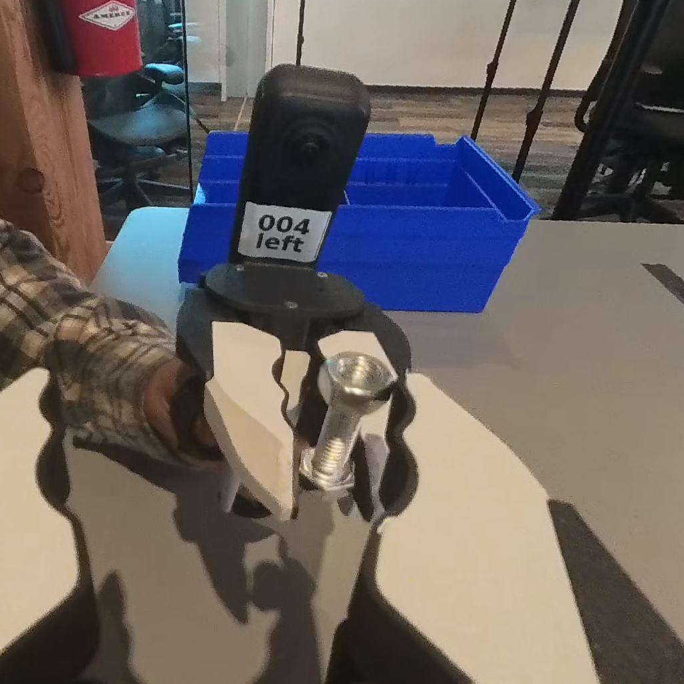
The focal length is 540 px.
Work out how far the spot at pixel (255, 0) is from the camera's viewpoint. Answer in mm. 4104
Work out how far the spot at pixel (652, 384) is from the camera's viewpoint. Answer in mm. 490
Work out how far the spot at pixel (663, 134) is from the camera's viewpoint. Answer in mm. 2285
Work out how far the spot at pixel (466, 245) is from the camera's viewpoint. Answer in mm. 499
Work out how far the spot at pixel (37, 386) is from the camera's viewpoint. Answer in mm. 104
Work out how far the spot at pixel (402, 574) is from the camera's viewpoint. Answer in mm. 74
